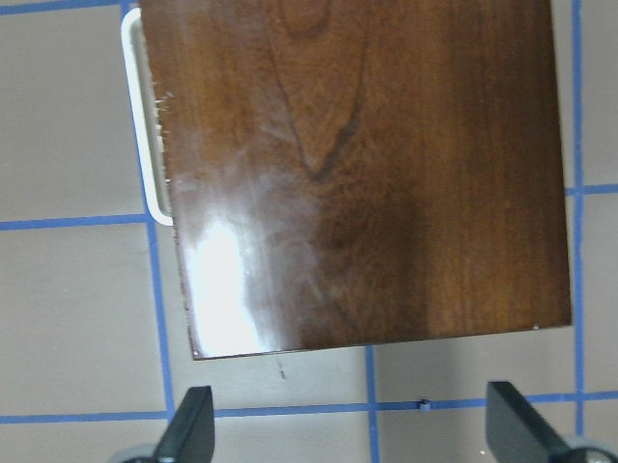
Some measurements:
Figure out the distance from the fingertips to the white handle at [136, 89]. Answer in m. Use a full sentence.
The gap from the gripper tips to the white handle at [136, 89] is around 0.298m.
